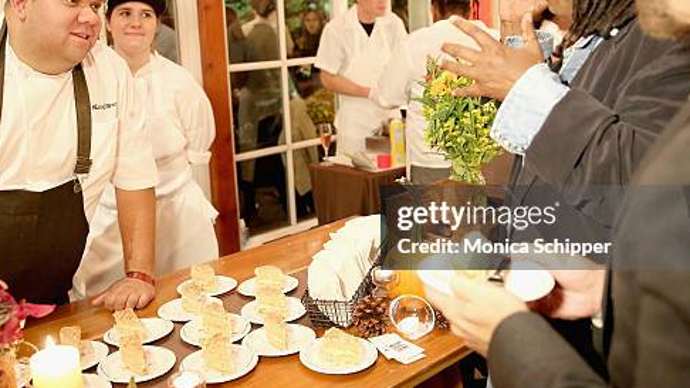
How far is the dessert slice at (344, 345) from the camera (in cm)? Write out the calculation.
Endpoints: (319, 348), (363, 348)
Real size ≈ 9.1 cm
Size in pixels = 363 - 319 = 44 px
Focal length ≈ 660 px
Depth = focal length × real size / size in pixels = 660 × 9.1 / 44 = 136.5 cm
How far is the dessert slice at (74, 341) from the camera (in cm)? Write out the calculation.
Endpoints: (59, 331), (89, 349)
Real size ≈ 7.5 cm
Size in pixels = √((89 - 59)² + (349 - 331)²) = 35 px
Depth = focal length × real size / size in pixels = 660 × 7.5 / 35 = 141.4 cm
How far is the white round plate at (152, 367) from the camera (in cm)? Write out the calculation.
Endpoints: (97, 370), (176, 357)
Real size ≈ 17.2 cm
Size in pixels = √((176 - 97)² + (370 - 357)²) = 80 px
Depth = focal length × real size / size in pixels = 660 × 17.2 / 80 = 141.9 cm
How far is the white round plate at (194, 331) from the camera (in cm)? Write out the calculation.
Endpoints: (179, 335), (251, 324)
Real size ≈ 17.1 cm
Size in pixels = √((251 - 179)² + (335 - 324)²) = 73 px
Depth = focal length × real size / size in pixels = 660 × 17.1 / 73 = 154.6 cm
